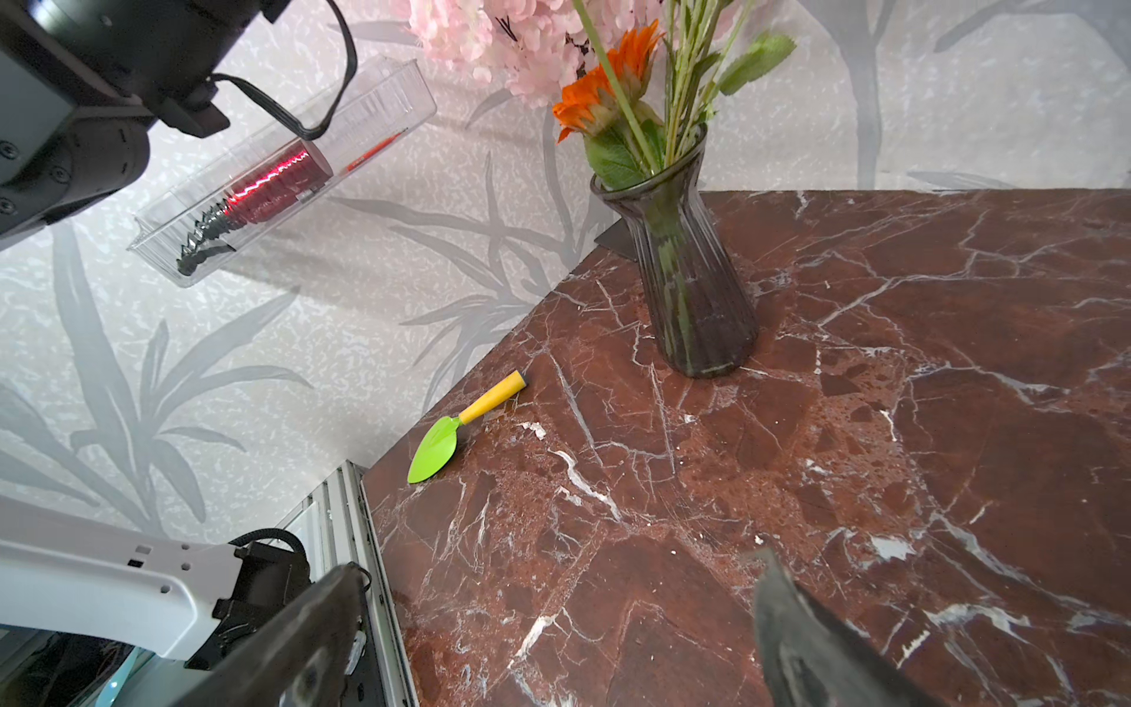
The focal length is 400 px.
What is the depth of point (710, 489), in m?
0.343
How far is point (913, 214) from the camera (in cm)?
42.6
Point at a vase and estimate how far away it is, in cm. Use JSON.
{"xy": [704, 327], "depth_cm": 38.4}
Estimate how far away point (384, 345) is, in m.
0.655
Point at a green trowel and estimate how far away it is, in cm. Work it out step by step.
Pixel: (437, 445)
Opposite edges: (408, 474), (513, 372)
Apparent span = sqrt((513 - 408)^2 + (474 - 372)^2) = 146 px
Physical span ≈ 19.9 cm
Depth = focal length * physical span / apparent span = 400 * 19.9 / 146 = 54.5 cm
